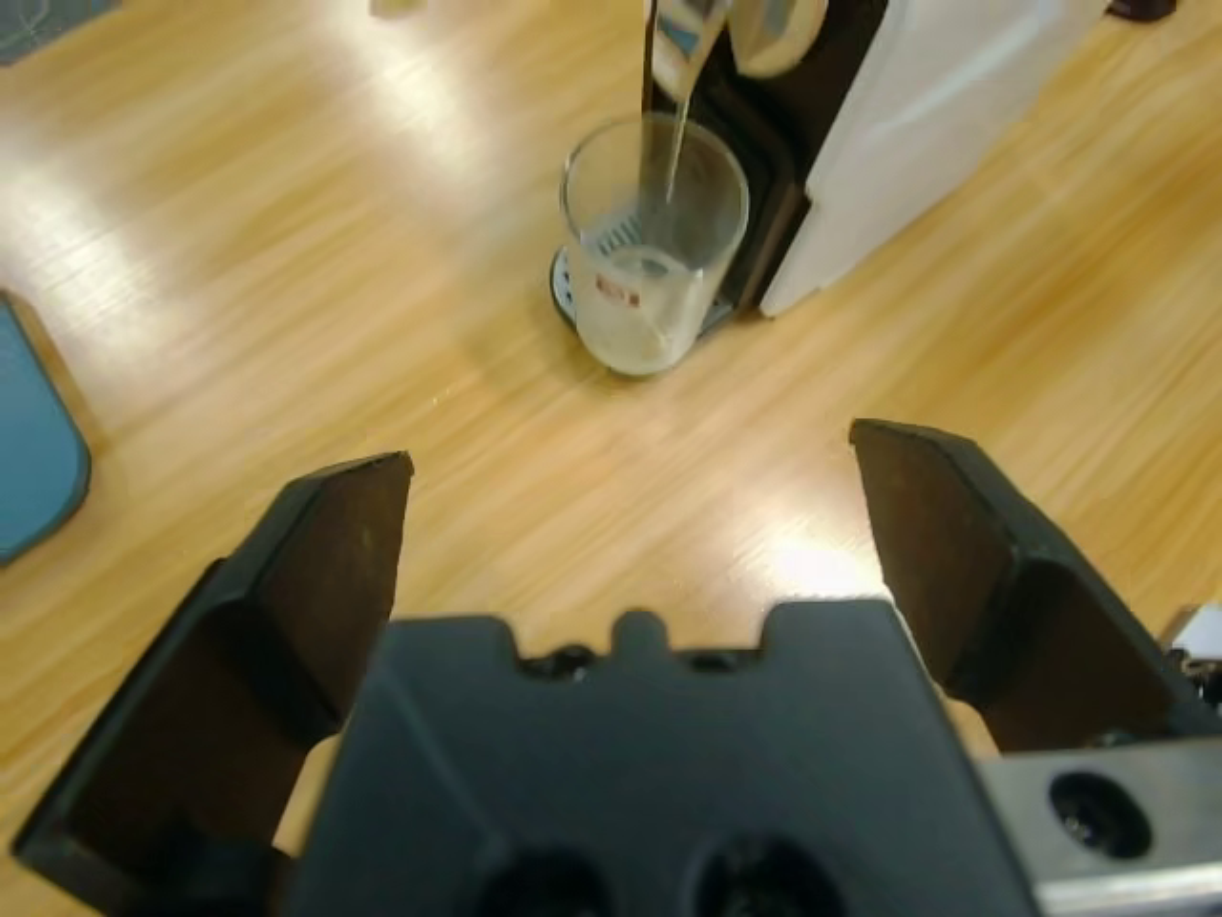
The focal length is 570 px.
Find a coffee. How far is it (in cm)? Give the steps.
Location: (638, 329)
Edges: (581, 318), (707, 299)
Apparent span = sqrt((707 - 581)^2 + (318 - 299)^2) = 127 px
Actual span: about 5.7 cm
Distance from the camera = focal length * actual span / apparent span = 570 * 5.7 / 127 = 25.6 cm
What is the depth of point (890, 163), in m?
0.235
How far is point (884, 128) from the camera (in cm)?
20.1
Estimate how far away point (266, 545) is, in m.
0.079
